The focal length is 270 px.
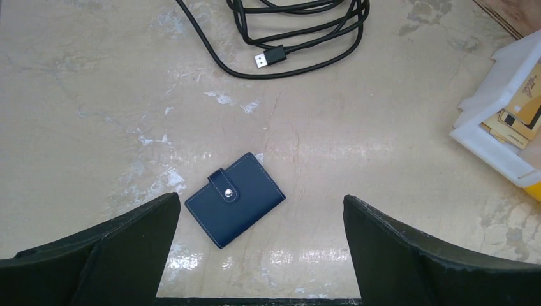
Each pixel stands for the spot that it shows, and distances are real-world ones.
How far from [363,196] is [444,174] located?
120 millimetres

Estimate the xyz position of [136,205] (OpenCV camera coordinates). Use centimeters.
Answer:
(-17.6, 6.4, 34.6)

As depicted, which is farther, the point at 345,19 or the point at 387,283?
the point at 345,19

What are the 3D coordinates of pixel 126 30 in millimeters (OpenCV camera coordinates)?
(-195, -164, 358)

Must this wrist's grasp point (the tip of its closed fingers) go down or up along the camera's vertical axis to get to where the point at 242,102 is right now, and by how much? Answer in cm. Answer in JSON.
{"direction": "up", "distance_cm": 9.4}

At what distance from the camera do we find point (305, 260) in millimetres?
358

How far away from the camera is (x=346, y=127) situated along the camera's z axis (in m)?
0.371

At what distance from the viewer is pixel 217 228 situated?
0.335 m

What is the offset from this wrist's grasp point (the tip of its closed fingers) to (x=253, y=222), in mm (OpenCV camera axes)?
(-18, 59, 193)

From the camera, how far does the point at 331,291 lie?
0.359 m

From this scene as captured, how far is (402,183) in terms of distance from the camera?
14.66 inches

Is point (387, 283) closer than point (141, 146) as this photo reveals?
Yes

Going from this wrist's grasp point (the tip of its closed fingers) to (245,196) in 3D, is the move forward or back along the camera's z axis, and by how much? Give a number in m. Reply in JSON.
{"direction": "forward", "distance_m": 0.191}

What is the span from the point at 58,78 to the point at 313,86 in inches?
13.05

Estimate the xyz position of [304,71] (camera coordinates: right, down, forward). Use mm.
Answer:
(40, -112, 365)

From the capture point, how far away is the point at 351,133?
371mm

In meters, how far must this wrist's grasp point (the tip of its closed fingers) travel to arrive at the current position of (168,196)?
0.046

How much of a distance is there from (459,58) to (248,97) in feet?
1.006

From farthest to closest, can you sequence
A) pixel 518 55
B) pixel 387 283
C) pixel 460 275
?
pixel 518 55 → pixel 387 283 → pixel 460 275

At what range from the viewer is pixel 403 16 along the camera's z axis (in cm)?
38.5

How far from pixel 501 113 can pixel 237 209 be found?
382mm

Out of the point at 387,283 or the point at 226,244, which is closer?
the point at 387,283

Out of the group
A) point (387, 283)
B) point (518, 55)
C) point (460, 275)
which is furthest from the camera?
point (518, 55)

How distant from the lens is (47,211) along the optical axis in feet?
1.112

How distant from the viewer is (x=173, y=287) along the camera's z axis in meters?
0.345

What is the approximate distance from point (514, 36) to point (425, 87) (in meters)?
0.155

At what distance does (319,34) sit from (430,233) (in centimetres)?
31.1
